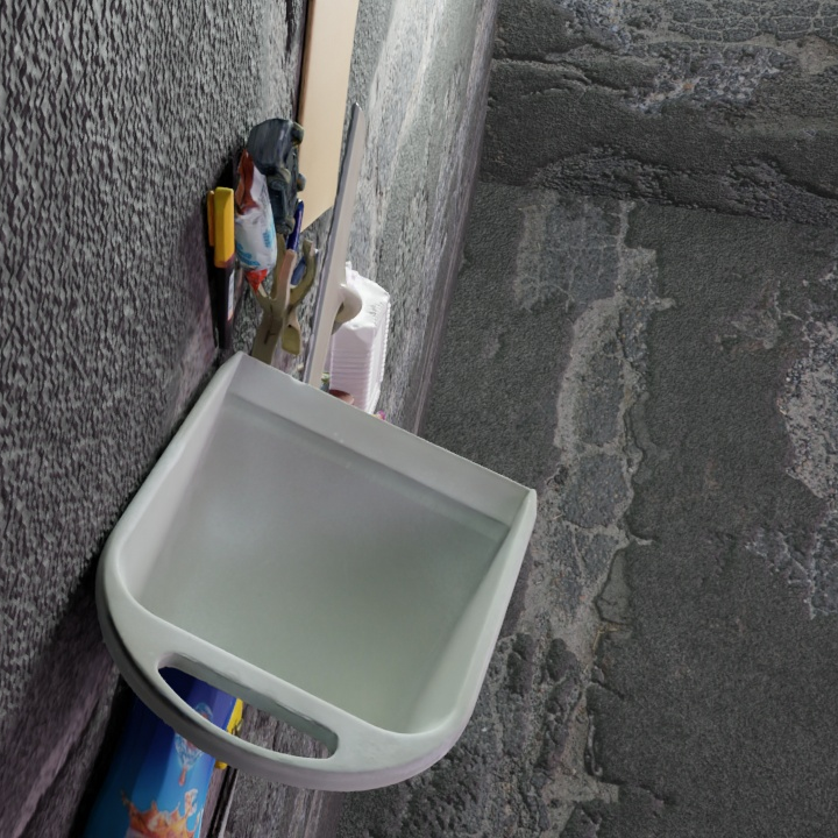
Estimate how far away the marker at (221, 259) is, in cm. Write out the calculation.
Opposite edges: (219, 187), (224, 351)
Real size across the view ~ 10.1 cm
Size in the image = sqrt((224 - 219)**2 + (351 - 187)**2) = 164 px
Focal length ~ 1070 px
Depth = focal length * real size / size in the image = 1070 * 10.1 / 164 = 65.9 cm
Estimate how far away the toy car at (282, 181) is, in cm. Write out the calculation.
Opposite edges: (277, 118), (281, 235)
Real size across the view ~ 7.6 cm
Size in the image = sqrt((281 - 277)**2 + (235 - 118)**2) = 117 px
Depth = focal length * real size / size in the image = 1070 * 7.6 / 117 = 69.5 cm
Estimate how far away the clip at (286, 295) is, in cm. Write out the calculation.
Opposite edges: (291, 248), (269, 364)
Real size across the view ~ 8.4 cm
Size in the image = sqrt((291 - 269)**2 + (364 - 248)**2) = 118 px
Depth = focal length * real size / size in the image = 1070 * 8.4 / 118 = 76.2 cm
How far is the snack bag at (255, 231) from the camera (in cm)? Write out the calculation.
Opposite edges: (255, 165), (255, 294)
Real size across the view ~ 8.1 cm
Size in the image = 294 - 165 = 129 px
Depth = focal length * real size / size in the image = 1070 * 8.1 / 129 = 67.2 cm
